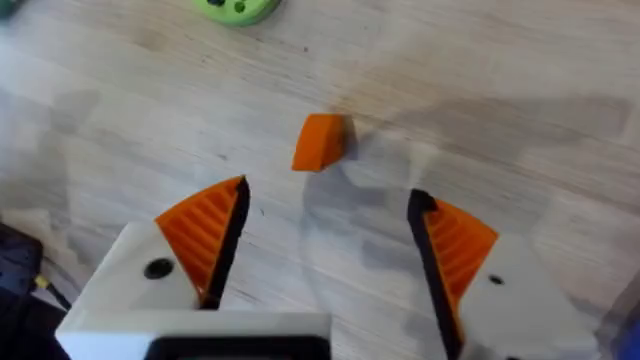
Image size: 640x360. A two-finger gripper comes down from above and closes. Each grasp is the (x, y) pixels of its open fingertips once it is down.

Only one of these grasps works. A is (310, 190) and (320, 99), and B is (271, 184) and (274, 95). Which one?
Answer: A

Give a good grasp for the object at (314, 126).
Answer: [[289, 140], [345, 139]]

